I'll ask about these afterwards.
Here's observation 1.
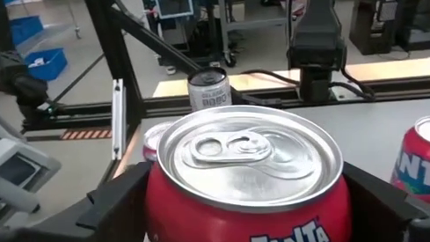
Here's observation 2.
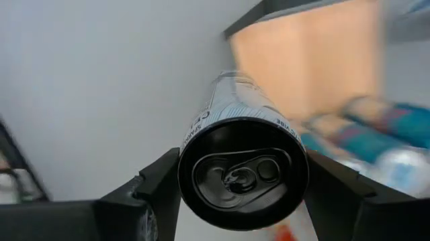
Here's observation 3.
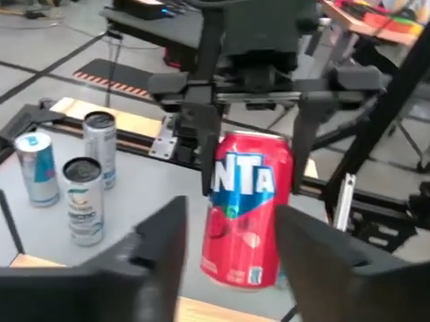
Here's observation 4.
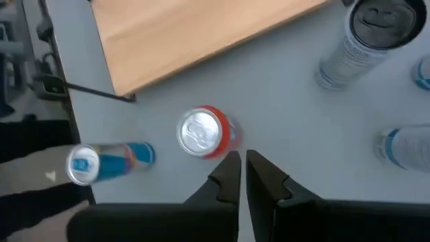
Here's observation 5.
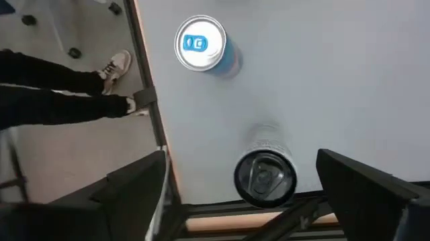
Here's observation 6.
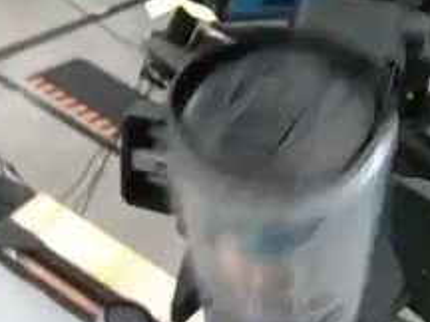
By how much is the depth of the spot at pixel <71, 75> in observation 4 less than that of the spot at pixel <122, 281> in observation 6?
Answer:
0.429 meters
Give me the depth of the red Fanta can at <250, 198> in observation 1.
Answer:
0.069 meters
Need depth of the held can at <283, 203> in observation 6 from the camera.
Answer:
0.157 meters
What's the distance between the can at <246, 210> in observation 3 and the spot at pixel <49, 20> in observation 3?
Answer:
4.518 meters
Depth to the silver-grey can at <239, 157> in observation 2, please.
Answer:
0.086 meters
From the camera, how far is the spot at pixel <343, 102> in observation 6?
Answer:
0.167 meters
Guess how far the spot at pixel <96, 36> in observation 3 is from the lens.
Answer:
3.625 meters
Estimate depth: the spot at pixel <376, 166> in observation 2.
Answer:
0.197 meters
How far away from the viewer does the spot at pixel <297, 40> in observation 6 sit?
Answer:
0.177 meters
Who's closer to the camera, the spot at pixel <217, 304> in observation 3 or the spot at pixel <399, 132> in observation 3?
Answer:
the spot at pixel <217, 304> in observation 3
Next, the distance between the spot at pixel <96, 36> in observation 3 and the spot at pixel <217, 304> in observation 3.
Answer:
3.951 meters
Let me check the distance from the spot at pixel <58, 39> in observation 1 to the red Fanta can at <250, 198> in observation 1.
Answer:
4.923 meters
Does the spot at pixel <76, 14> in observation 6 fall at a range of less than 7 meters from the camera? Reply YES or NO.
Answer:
YES
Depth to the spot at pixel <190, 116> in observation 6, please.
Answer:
0.171 meters
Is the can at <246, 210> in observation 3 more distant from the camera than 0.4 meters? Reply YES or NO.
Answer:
NO
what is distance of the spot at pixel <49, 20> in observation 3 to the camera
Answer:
3.695 meters
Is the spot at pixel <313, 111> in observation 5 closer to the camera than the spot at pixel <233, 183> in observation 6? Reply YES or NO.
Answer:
NO
